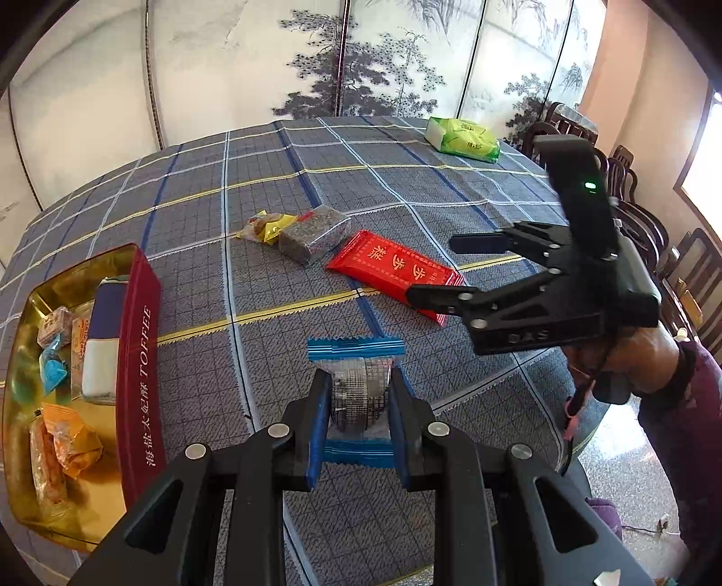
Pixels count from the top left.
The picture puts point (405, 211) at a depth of 0.309 meters.
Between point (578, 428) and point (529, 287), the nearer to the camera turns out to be point (529, 287).
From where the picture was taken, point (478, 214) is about 0.332 meters away.
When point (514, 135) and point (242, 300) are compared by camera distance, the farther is point (514, 135).
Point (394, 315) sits 0.221 meters from the camera.
